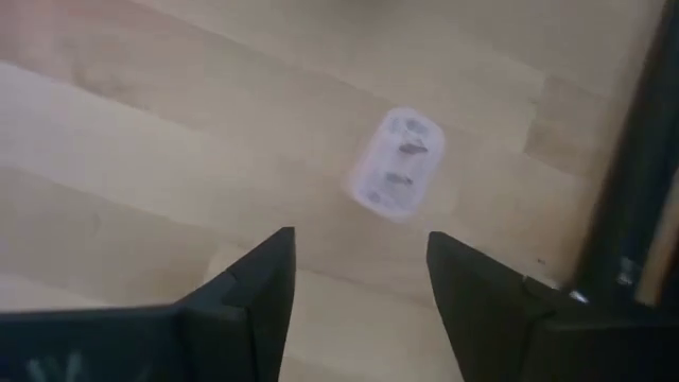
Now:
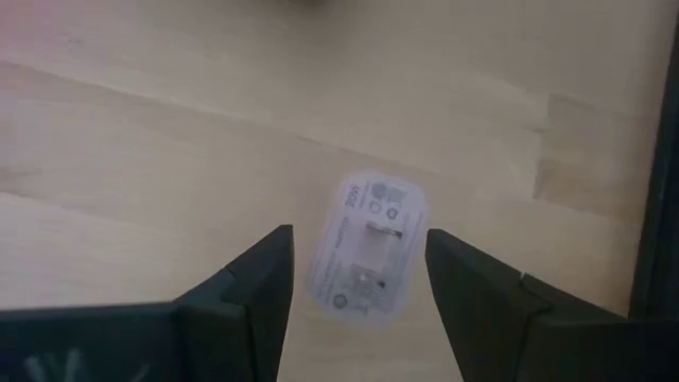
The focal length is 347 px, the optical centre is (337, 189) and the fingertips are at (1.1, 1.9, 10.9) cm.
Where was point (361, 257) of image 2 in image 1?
[391, 168]
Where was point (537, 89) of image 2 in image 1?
[536, 66]
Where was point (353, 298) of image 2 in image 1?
[384, 197]
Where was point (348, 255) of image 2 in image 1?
[382, 165]
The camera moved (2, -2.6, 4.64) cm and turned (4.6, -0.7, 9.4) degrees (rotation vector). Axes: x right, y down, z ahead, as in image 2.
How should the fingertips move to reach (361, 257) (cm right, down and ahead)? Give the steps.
Same point in image 1: (391, 168)
Lens distortion: small
Corrected for the turn = (391, 168) rotated by (-4.6, 0.7, -9.4) degrees = (393, 187)
Parallax in y = 187 - 257 = -70 px
Pixels from centre = 187 - 189 = -2 px
Depth = (focal length × move down - pixels from centre × move ahead) / parallax = (347 × (-2.6) - (-2) × 4.64) / (-70) = (-902.2 - (-9.28)) / (-70) = -892.92 / (-70) = 12.8 cm
Right of the camera = (x - centre x) × depth / focal length = (361 - 337) × 12.8 / 347 = 0.9 cm
Down from the camera = (y - centre y) × depth / focal length = (257 - 189) × 12.8 / 347 = 2.5 cm
Offset = (right, down, depth) - fingertips = (0.9, 2.5, 12.8) - (1.1, 1.9, 10.9) = (-0.2, 0.6, 1.9) cm
Is that point where the fingertips would close? no
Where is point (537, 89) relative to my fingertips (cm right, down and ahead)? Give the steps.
Same point in image 1: (536, 66)
Lens distortion: small
Corrected for the turn = (536, 66) rotated by (-4.6, 0.7, -9.4) degrees = (516, 66)
Parallax in y = 66 - 89 = -23 px
Pixels from centre = 66 - 189 = -123 px
Depth = (focal length × move down - pixels from centre × move ahead) / parallax = (347 × (-2.6) - (-123) × 4.64) / (-23) = (-902.2 - (-570.72)) / (-23) = -331.48 / (-23) = 14.4 cm
Right of the camera = (x - centre x) × depth / focal length = (537 - 337) × 14.4 / 347 = 8.3 cm
Down from the camera = (y - centre y) × depth / focal length = (89 - 189) × 14.4 / 347 = -4.1 cm
Offset = (right, down, depth) - fingertips = (8.3, -4.1, 14.4) - (1.1, 1.9, 10.9) = (7.2, -6.0, 3.5) cm
Is that point where the fingertips would close? no
